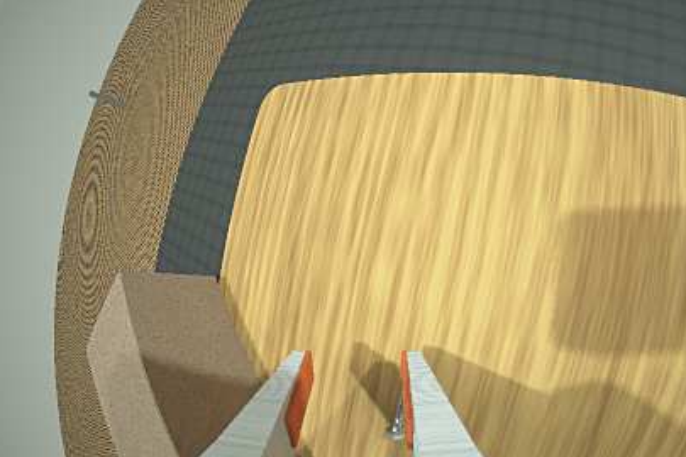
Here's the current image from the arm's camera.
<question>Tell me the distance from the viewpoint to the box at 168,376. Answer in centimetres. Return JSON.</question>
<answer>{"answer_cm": 11.4}</answer>
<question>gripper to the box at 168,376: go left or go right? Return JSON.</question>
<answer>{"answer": "left"}</answer>
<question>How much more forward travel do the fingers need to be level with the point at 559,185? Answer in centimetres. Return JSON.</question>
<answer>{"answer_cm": 0.8}</answer>
